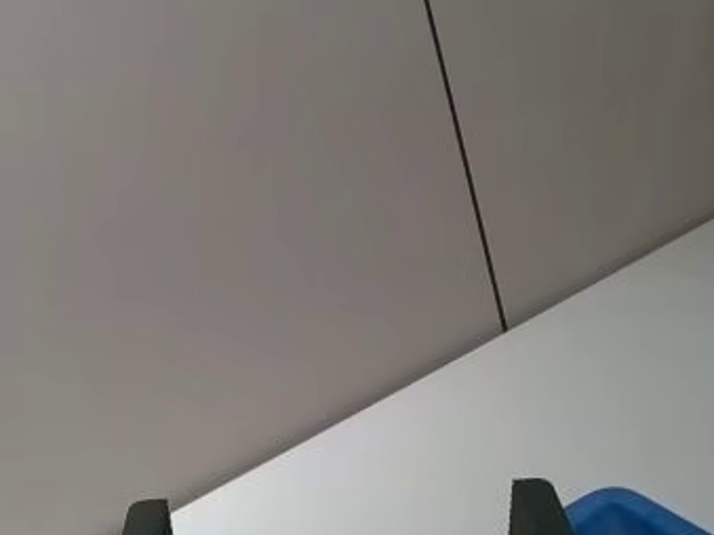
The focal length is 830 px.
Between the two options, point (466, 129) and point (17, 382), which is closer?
point (17, 382)

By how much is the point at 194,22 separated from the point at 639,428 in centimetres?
36.1

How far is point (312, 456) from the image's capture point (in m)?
0.566

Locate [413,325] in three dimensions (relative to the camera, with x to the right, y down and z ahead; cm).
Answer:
(4.1, 4.2, 62.2)

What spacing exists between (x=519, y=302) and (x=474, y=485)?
0.695 feet

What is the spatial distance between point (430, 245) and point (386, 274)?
0.042 meters

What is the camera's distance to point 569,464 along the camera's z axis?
1.611ft

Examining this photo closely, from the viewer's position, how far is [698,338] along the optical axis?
23.01 inches

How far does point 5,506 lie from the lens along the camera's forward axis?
1.586 feet

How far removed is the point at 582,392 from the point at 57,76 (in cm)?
38.4

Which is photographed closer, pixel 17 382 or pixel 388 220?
pixel 17 382

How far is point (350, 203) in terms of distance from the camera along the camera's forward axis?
576 millimetres

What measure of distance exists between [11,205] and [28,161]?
0.027 metres

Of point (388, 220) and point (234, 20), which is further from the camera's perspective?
point (388, 220)

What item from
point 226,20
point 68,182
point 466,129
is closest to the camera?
point 68,182

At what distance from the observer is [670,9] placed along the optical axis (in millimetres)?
689

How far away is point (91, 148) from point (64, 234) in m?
0.053

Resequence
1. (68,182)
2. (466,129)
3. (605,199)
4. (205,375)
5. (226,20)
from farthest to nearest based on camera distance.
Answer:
(605,199) > (466,129) > (205,375) > (226,20) > (68,182)

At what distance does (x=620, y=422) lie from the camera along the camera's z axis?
1.701ft

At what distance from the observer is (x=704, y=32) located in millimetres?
712

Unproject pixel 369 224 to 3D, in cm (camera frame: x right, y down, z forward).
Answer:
(0.8, -3.1, 58.6)

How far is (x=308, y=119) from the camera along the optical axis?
0.548 m

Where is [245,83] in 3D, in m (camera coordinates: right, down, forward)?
(-0.071, -0.117, 0.520)
